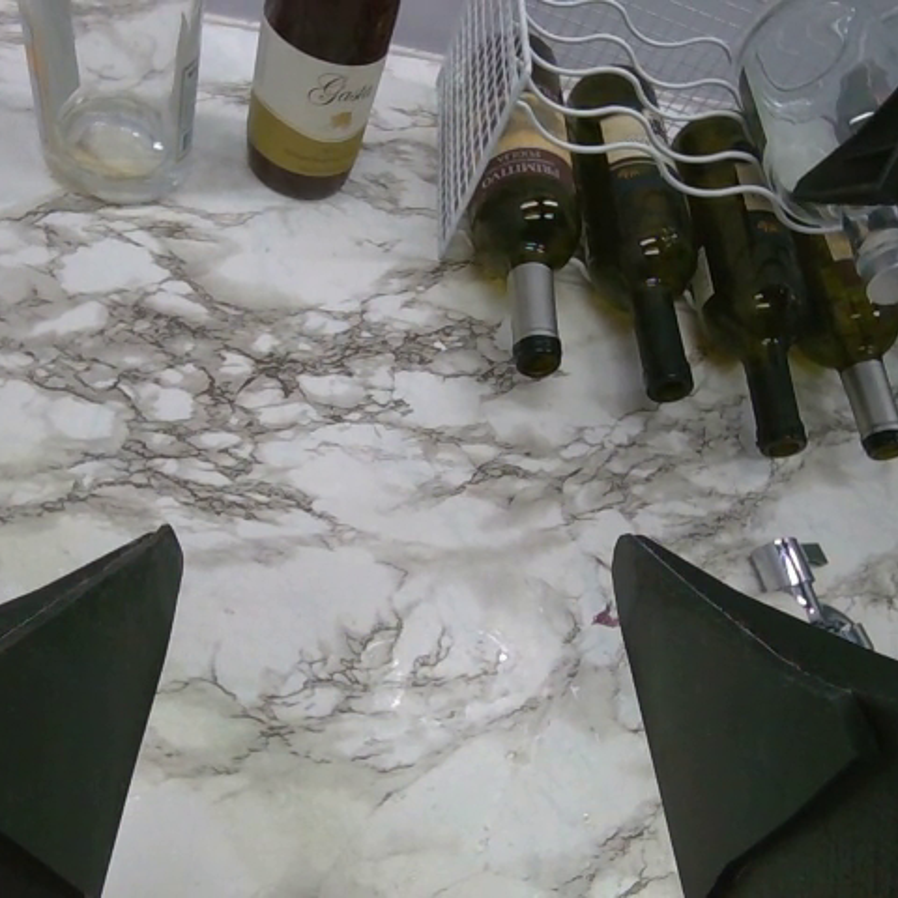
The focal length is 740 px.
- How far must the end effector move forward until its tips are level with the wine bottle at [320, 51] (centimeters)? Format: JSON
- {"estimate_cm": 35.4}
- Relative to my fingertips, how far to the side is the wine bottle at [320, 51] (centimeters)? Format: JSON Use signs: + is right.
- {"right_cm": -5.3}
